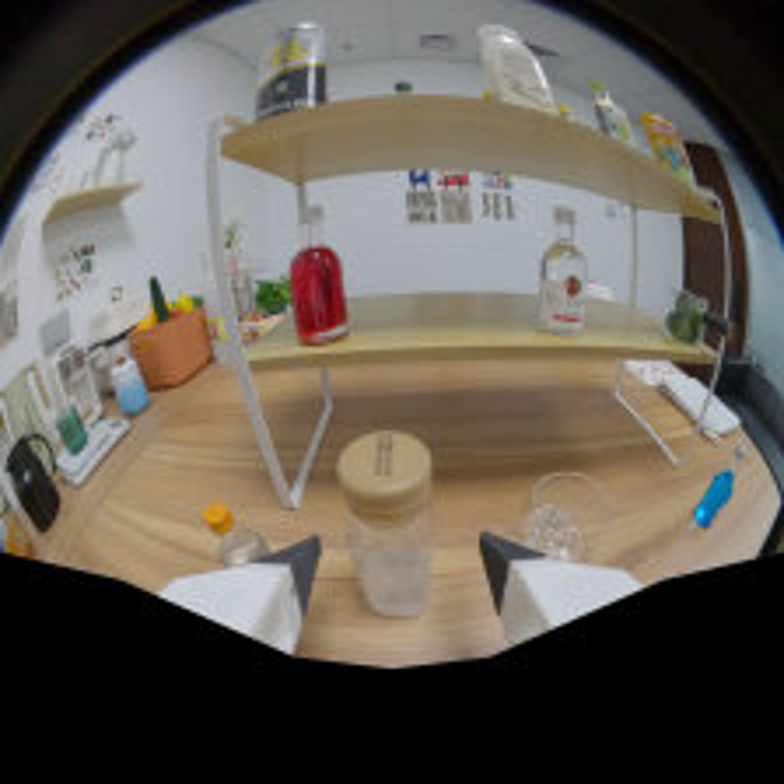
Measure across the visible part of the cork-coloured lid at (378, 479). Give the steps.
Real span ~ 3.3 cm
Edges: (341, 479), (428, 479)
Span in the image = 428 - 341 = 87 px
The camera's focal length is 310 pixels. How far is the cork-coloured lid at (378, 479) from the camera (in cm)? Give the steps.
Depth = focal length * real span / span in the image = 310 * 3.3 / 87 = 11.8 cm
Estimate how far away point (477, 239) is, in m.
1.761
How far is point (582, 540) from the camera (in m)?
0.142
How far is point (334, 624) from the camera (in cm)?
17.2
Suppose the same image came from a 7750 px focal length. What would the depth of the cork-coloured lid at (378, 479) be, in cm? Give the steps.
Depth = focal length * real span / span in the image = 7750 * 3.3 / 87 = 294.0 cm
